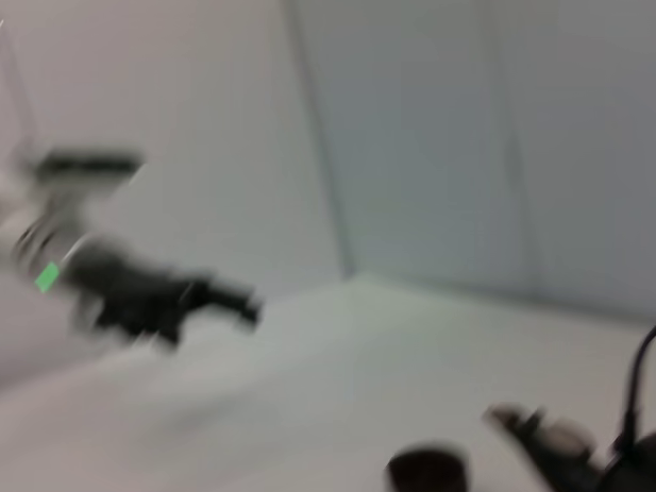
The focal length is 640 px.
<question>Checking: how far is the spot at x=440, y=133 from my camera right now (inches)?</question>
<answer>About 30.9 inches</answer>
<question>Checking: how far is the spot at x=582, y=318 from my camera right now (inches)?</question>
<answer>About 27.3 inches</answer>
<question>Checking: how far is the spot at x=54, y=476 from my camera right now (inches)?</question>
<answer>About 21.9 inches</answer>
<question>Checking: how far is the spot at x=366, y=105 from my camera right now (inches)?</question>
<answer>About 34.7 inches</answer>
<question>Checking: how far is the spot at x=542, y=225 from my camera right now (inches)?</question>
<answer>About 27.5 inches</answer>
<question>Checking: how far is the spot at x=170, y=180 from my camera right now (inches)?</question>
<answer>About 35.6 inches</answer>
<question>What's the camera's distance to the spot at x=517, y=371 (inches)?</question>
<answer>About 23.5 inches</answer>
